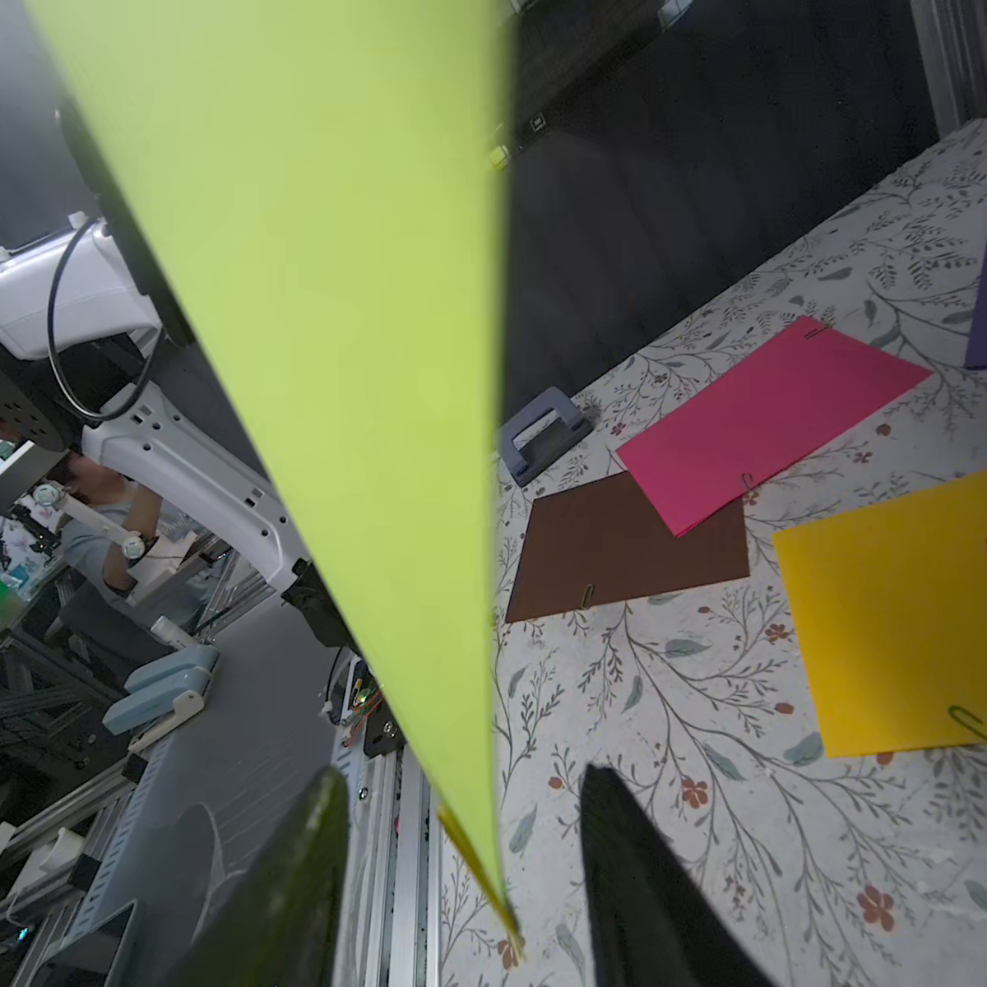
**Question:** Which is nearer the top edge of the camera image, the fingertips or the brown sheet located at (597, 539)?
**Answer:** The brown sheet located at (597, 539).

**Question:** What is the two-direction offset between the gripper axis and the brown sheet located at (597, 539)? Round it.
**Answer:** Right: 11 centimeters, down: 18 centimeters.

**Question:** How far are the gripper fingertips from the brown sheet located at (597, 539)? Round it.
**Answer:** 42 centimeters.

